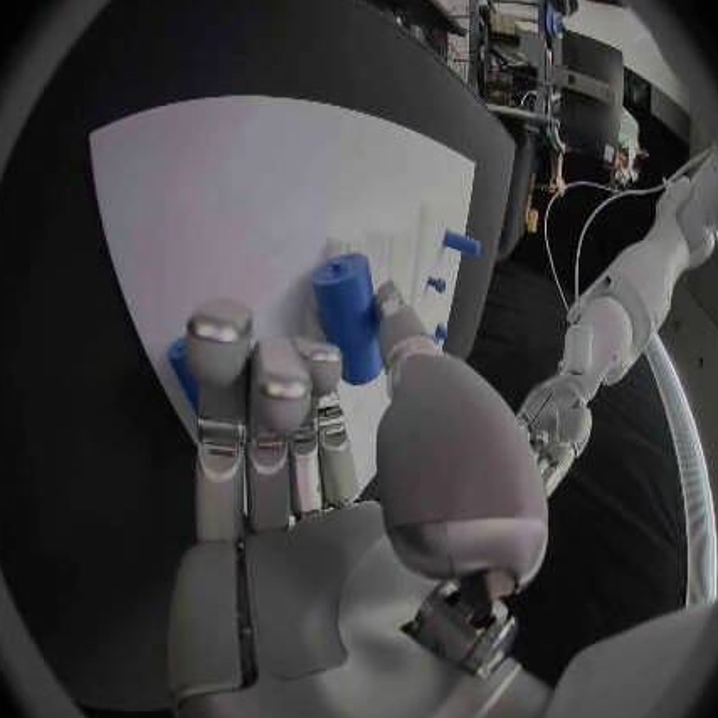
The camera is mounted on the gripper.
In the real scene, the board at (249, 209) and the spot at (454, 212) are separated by 26.0cm, point to point.
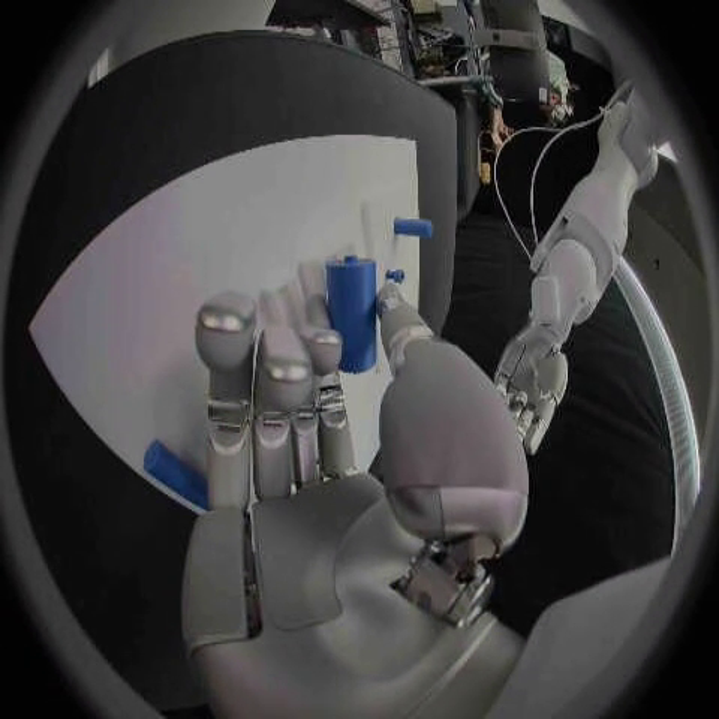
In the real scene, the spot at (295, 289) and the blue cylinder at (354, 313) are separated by 4.4cm, point to point.
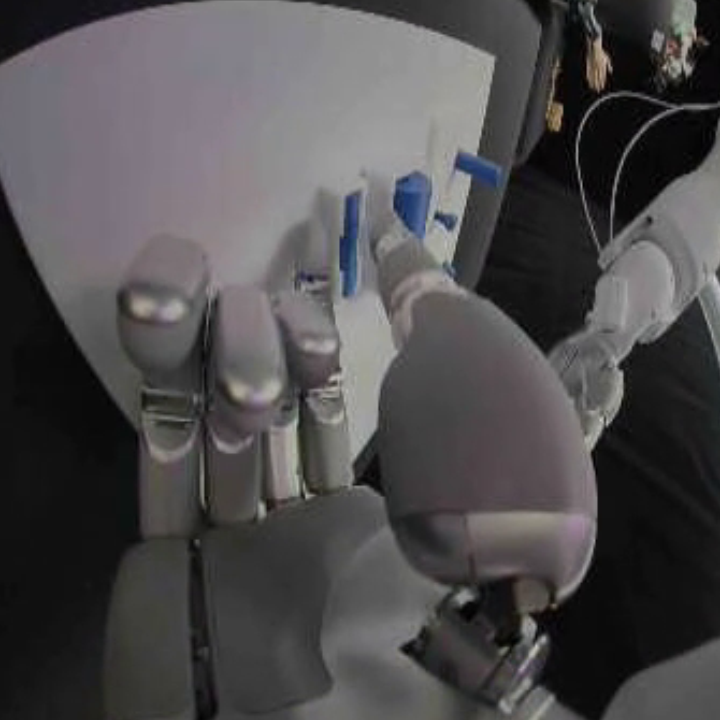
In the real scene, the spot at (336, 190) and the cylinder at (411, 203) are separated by 4.2cm, point to point.
